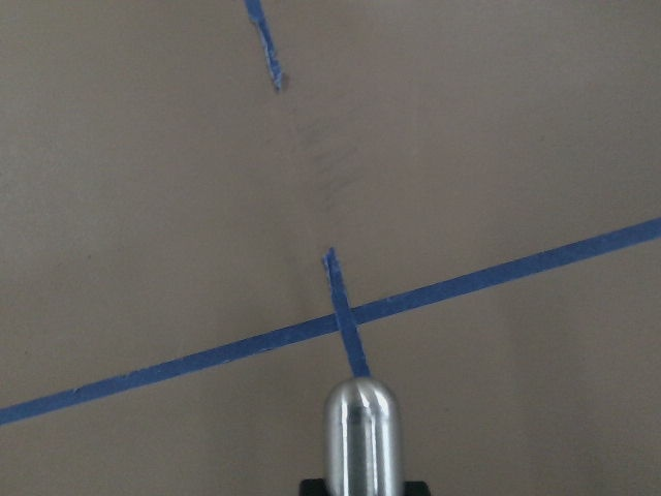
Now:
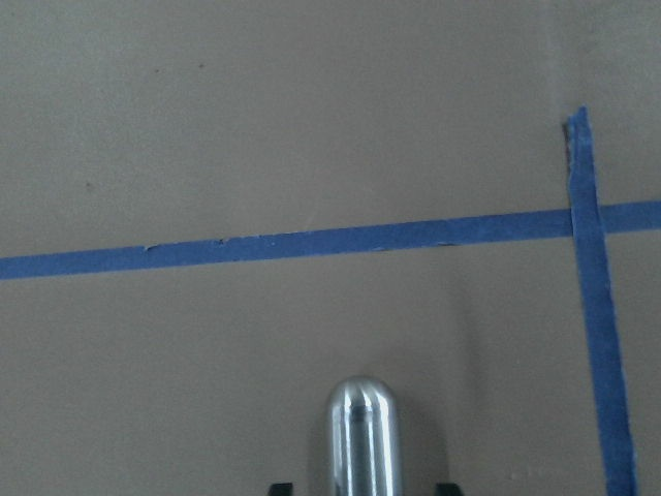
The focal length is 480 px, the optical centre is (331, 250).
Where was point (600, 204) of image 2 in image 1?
[351, 307]
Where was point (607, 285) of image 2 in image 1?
[362, 357]
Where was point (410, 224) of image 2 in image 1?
[243, 341]
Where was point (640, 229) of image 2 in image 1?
[375, 319]
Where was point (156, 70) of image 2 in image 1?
[59, 263]
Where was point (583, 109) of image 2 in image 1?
[331, 248]
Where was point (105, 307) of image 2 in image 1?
[54, 437]
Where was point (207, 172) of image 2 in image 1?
[107, 329]
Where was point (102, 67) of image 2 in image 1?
[21, 267]
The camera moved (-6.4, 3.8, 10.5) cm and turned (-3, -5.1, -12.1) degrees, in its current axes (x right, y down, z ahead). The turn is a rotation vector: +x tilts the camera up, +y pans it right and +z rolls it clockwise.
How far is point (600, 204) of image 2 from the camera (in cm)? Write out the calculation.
Match in image 1: (351, 307)
Lens distortion: small
With the camera's turn undone = (351, 307) rotated by (3, 5.1, 12.1) degrees = (384, 290)
Parallax in x = 384 − 600 = -216 px
Pixels from centre = 384 − 331 = 53 px
Depth = (focal length × move right − pixels from centre × move ahead) ÷ parallax = (480 × (-6.4) − 53 × 10.5) ÷ (-216) = (-3072 − 556.5) ÷ (-216) = -3628.5 ÷ (-216) = 16.8 cm
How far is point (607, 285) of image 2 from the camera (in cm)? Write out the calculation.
Match in image 1: (362, 357)
Lens distortion: small
With the camera's turn undone = (362, 357) rotated by (3, 5.1, 12.1) degrees = (384, 340)
Parallax in x = 384 − 607 = -223 px
Pixels from centre = 384 − 331 = 53 px
Depth = (focal length × move right − pixels from centre × move ahead) ÷ parallax = (480 × (-6.4) − 53 × 10.5) ÷ (-223) = (-3072 − 556.5) ÷ (-223) = -3628.5 ÷ (-223) = 16.3 cm
